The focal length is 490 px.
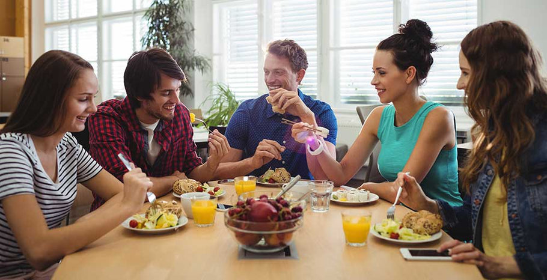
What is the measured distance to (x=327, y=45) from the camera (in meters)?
5.90

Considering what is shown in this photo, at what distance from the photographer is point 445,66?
16.9 feet

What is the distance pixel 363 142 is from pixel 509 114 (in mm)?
1136

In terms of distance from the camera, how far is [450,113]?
2.19 metres

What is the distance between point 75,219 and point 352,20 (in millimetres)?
4236

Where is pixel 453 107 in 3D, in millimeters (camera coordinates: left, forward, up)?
(-1930, 5219, 345)

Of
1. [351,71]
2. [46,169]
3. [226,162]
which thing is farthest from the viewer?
[351,71]

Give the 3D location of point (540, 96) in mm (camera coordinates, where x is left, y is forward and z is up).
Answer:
(-751, 1371, 123)

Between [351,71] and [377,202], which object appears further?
[351,71]

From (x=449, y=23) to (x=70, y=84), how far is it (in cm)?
449

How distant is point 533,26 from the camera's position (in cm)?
446

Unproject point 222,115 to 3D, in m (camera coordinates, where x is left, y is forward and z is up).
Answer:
(0.60, 5.66, 0.28)

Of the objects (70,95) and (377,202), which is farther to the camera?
(377,202)

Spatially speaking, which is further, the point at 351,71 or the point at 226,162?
the point at 351,71

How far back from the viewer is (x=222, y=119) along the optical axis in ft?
18.4

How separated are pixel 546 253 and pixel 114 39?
8.18 metres

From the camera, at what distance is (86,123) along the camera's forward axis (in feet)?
10.4

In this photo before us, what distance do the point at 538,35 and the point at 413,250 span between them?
3.98 metres

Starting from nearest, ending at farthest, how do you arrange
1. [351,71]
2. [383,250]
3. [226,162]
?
[383,250]
[226,162]
[351,71]

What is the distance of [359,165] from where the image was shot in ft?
8.02

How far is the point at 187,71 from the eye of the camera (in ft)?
21.7

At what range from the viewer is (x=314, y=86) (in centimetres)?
612

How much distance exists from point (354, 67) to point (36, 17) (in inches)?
271
